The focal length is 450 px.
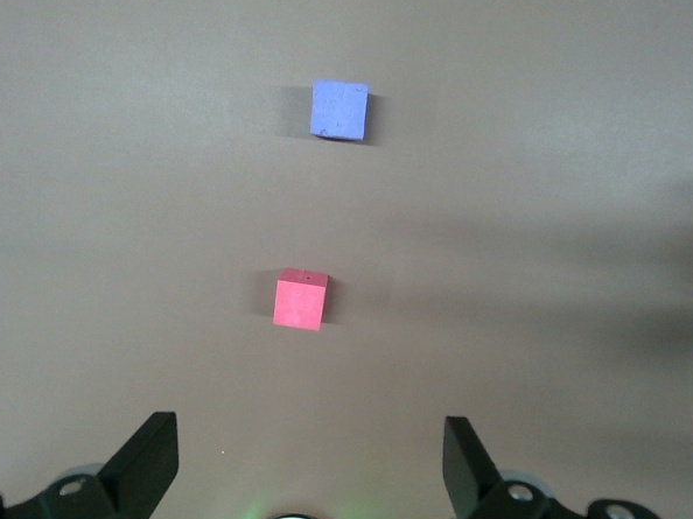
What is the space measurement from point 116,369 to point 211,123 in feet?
1.251

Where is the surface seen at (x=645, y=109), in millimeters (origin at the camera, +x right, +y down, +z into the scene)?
(371, -186, 566)

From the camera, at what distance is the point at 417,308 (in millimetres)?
625

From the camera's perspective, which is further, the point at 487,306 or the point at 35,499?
the point at 487,306

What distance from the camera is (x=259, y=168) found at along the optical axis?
0.586 m

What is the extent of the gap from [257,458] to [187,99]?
1.717 ft

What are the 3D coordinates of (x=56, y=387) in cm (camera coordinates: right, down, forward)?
(-43.3, 19.2, 65.8)

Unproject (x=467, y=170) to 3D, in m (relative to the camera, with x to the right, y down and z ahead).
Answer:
(0.155, -0.113, 0.585)

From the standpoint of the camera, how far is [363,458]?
2.226ft

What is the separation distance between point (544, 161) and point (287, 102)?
33.4 cm

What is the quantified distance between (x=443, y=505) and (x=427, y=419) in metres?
0.156

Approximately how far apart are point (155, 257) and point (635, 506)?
61.2cm

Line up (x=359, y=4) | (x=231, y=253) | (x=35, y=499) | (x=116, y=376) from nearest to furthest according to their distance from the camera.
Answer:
(x=35, y=499) < (x=359, y=4) < (x=231, y=253) < (x=116, y=376)

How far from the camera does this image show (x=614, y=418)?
0.658 meters

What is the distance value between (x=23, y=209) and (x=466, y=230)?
594 millimetres

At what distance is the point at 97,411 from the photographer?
0.667 meters

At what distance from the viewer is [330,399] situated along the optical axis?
0.657 meters

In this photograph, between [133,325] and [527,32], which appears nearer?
[527,32]

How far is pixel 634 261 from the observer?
1.995 feet

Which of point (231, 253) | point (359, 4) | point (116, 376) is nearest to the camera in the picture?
point (359, 4)

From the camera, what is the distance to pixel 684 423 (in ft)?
2.161

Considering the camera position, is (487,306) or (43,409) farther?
(43,409)

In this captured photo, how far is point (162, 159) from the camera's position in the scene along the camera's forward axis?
0.585 m
